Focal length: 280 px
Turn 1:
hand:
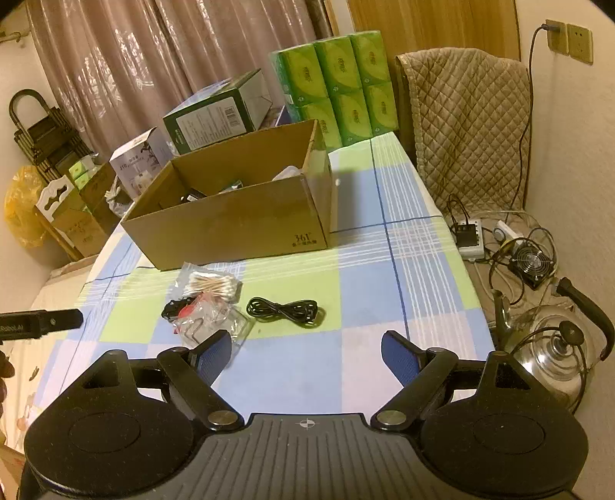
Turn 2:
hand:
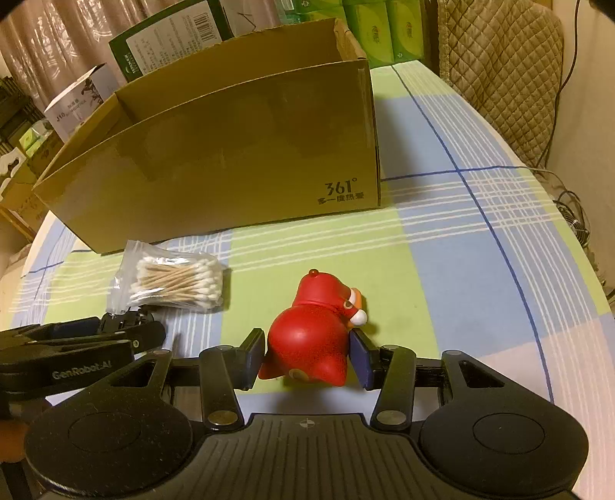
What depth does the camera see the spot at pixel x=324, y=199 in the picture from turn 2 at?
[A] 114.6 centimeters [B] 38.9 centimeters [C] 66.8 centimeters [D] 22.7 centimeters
D
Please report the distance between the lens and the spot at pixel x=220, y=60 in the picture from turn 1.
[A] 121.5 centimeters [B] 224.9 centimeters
A
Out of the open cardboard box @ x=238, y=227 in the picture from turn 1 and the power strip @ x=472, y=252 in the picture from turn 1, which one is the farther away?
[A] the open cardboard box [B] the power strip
B
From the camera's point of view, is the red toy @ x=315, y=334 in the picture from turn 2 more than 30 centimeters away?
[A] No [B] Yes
A
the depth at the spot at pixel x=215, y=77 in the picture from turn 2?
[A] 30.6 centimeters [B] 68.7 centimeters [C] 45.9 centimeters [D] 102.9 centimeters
A
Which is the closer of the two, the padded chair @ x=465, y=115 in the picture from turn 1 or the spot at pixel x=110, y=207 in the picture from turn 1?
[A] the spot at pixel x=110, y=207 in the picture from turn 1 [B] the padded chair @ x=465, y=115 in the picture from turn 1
B
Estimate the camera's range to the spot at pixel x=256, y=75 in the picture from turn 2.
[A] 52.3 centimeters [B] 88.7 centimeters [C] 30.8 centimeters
C
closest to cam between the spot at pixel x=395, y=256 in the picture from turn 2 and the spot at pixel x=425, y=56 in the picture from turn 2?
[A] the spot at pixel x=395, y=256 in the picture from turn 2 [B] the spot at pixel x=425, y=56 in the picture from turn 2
A
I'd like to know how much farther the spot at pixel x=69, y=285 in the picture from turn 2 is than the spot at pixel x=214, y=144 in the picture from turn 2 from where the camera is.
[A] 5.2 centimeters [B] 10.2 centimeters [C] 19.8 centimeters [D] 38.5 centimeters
B
